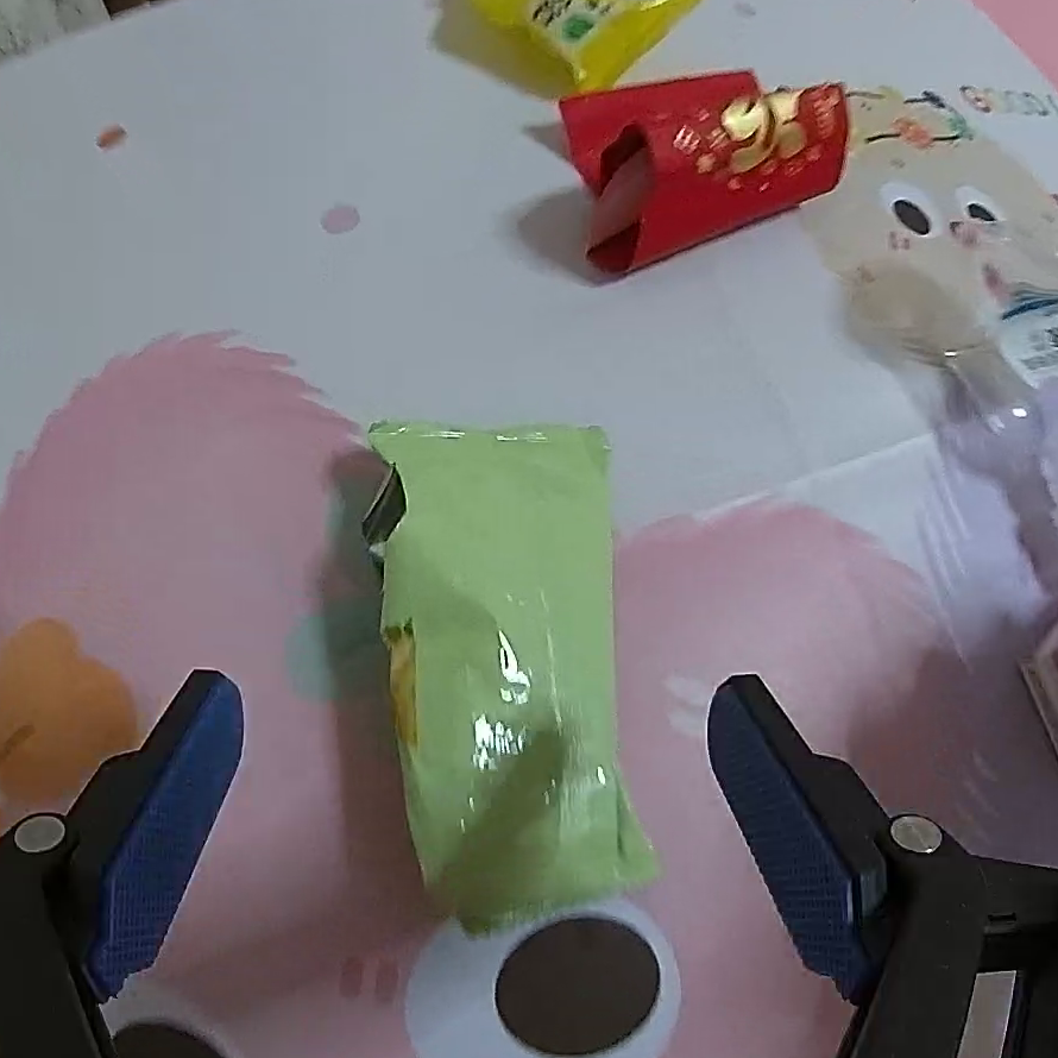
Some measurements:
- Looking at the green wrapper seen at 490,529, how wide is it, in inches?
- 1.8 inches
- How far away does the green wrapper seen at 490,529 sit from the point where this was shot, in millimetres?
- 158 millimetres
